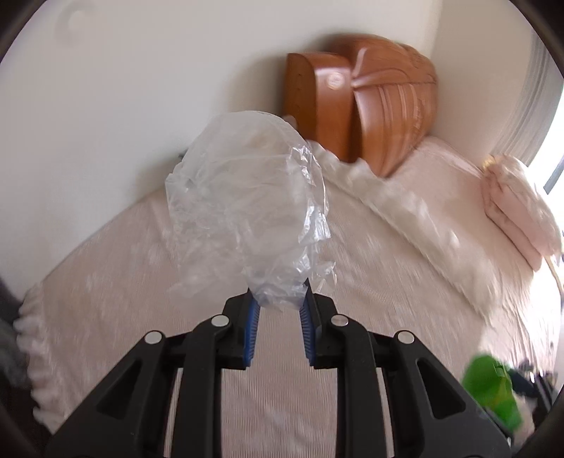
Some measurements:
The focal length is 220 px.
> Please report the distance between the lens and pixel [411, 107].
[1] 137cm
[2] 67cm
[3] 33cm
[2] 67cm
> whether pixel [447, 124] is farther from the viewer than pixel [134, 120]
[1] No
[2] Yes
[2] Yes
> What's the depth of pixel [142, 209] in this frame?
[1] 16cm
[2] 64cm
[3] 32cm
[3] 32cm
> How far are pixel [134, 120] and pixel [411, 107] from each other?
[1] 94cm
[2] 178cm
[1] 94cm
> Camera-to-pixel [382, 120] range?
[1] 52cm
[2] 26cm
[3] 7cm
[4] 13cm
[1] 52cm
